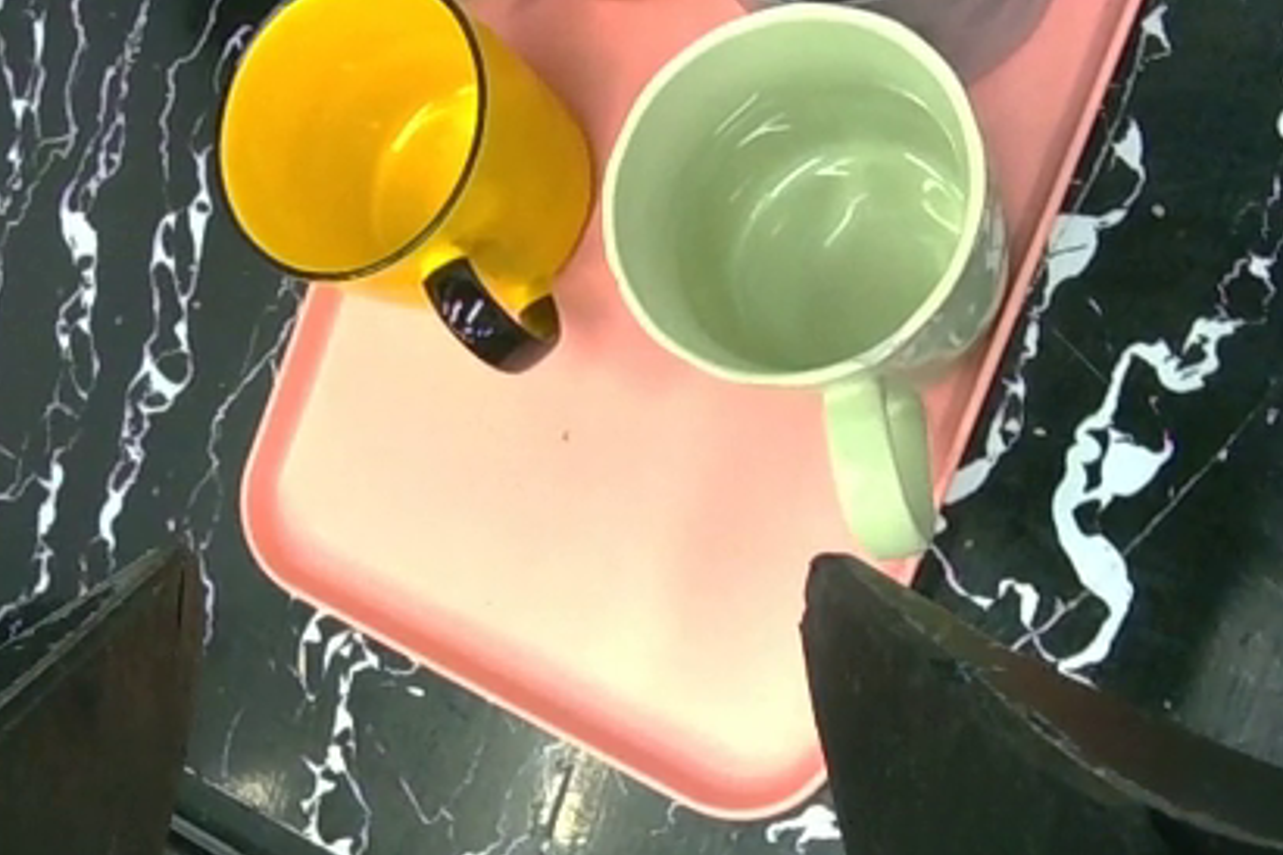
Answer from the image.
If image x increased to the left instead, would the x of the green mug @ [797, 213] minus the x of the yellow mug @ [401, 160] be negative or positive? Negative
To line the green mug @ [797, 213] up horizontally with the yellow mug @ [401, 160] in the image, which way should it not slide, right or left? Right
